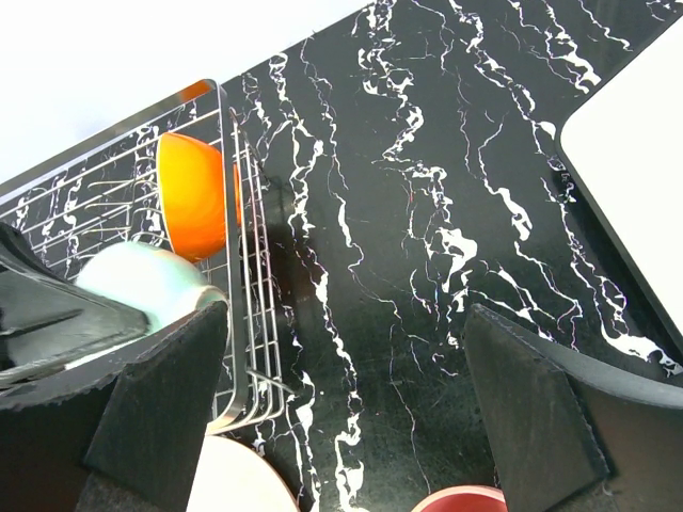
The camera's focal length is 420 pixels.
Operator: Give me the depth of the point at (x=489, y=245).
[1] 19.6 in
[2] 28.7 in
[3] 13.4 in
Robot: [3] 13.4 in
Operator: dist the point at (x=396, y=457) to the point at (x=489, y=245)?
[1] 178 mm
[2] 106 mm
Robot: [1] 178 mm
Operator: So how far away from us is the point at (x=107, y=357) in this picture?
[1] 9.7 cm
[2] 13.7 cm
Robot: [1] 9.7 cm
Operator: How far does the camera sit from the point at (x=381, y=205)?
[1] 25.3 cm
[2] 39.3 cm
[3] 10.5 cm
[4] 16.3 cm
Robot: [2] 39.3 cm
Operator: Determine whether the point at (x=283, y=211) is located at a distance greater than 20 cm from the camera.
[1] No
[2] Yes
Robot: [2] Yes
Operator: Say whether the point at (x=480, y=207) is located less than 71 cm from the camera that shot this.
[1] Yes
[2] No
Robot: [1] Yes
